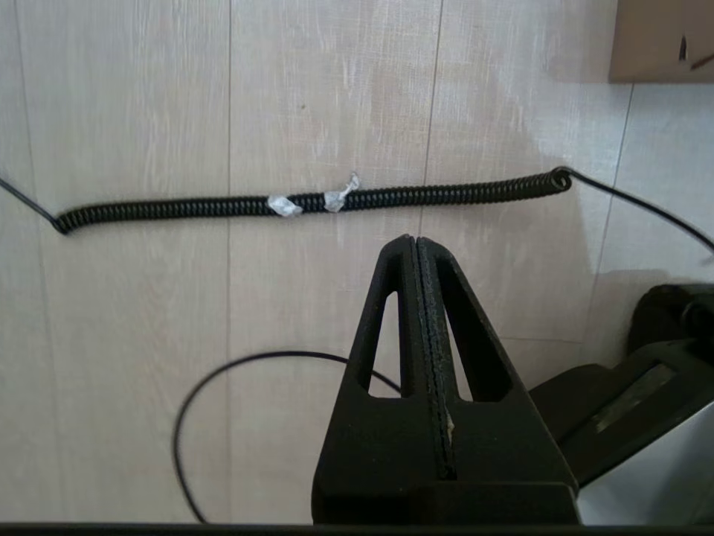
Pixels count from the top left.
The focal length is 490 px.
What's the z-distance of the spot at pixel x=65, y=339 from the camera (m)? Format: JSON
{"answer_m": 0.545}
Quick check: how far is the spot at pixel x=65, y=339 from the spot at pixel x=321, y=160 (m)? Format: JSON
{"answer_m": 0.346}
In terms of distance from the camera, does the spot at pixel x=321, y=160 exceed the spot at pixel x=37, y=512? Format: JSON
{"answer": false}
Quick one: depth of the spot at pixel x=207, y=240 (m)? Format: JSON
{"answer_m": 0.514}
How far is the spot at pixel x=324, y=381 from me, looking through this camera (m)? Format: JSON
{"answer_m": 0.556}
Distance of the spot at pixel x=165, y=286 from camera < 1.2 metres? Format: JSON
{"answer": true}
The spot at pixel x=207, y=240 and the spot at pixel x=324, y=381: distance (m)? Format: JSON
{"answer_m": 0.202}
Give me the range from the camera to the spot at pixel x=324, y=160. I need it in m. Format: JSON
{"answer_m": 0.492}
